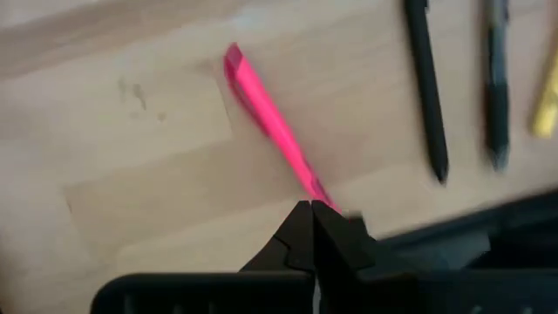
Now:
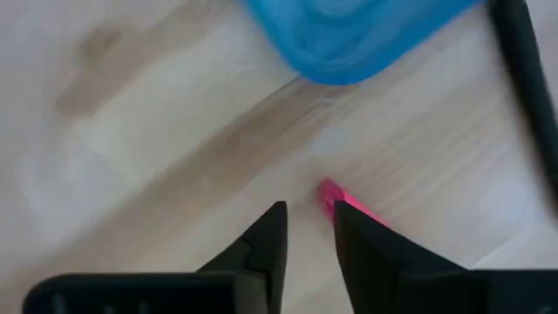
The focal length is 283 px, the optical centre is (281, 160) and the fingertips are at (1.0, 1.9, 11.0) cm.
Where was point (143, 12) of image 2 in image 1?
out of view
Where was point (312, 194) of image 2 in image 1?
[222, 59]
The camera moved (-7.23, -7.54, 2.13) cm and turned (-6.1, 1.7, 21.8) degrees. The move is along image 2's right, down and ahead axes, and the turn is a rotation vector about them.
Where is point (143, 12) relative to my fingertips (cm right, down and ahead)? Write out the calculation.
Same point in image 1: out of view, so can't triangulate
Estimated depth: about 11.2 cm
Right of the camera = (x - centre x) * depth / focal length = (143 - 281) * 11.2 / 283 = -5.5 cm
Down from the camera = (y - centre y) * depth / focal length = (12 - 160) * 11.2 / 283 = -5.9 cm
Offset = (right, down, depth) - fingertips = (-5.5, -5.9, 11.2) - (1.0, 1.9, 11.0) = (-6.5, -7.8, 0.2) cm
Between the fingers? no
